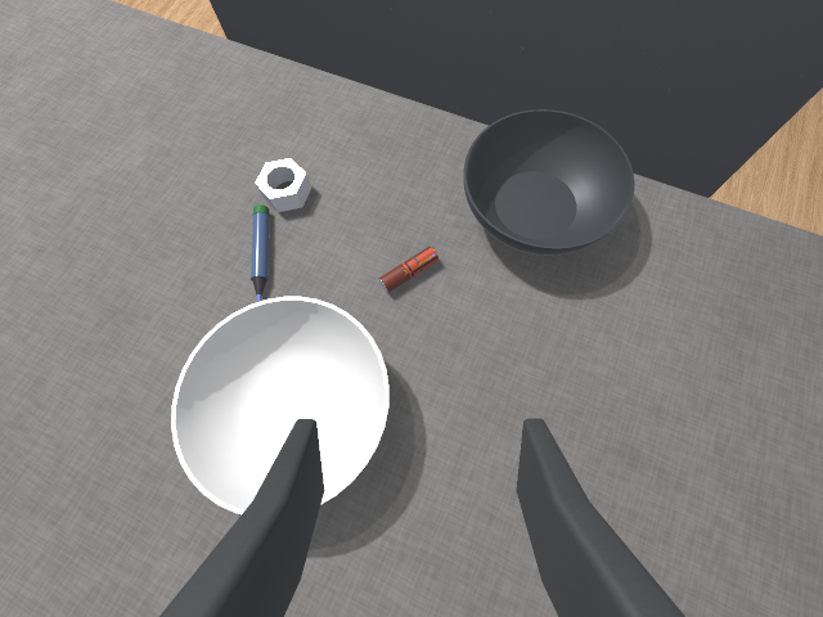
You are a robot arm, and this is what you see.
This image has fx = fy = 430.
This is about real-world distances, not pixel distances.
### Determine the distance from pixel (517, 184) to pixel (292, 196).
195 millimetres

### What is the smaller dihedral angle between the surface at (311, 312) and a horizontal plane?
63°

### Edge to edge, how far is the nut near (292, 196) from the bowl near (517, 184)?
135 millimetres

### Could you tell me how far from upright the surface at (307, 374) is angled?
90°

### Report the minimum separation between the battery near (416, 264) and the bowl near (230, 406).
49 millimetres

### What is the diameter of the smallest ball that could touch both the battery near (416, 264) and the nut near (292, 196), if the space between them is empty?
102 millimetres

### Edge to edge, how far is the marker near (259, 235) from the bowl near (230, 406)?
34 millimetres

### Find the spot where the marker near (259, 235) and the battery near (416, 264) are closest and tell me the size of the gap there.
91 millimetres

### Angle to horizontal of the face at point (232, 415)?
40°

